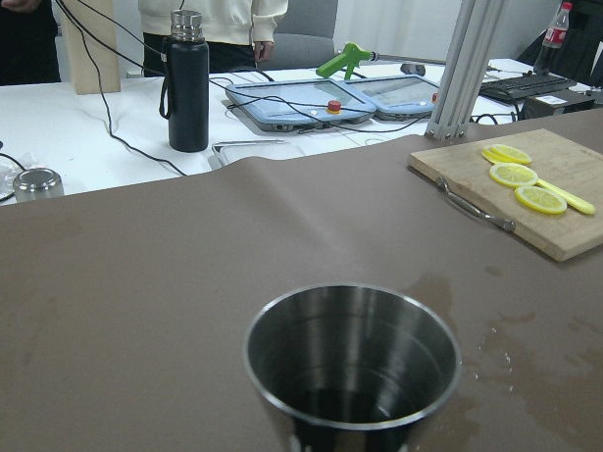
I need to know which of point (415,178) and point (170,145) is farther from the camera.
point (170,145)
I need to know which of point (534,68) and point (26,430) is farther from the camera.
point (534,68)
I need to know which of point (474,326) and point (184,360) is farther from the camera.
point (474,326)
